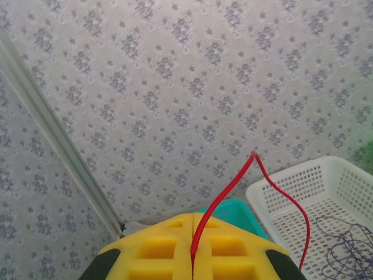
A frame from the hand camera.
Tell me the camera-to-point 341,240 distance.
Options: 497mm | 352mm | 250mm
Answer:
497mm
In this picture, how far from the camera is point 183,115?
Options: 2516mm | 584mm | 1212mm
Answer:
584mm
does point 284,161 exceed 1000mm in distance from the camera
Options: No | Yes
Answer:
No
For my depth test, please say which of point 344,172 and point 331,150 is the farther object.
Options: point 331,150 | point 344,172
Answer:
point 331,150
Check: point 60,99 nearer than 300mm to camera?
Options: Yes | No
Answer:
No
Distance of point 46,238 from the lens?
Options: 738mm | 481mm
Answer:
481mm
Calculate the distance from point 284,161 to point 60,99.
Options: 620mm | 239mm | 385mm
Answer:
620mm
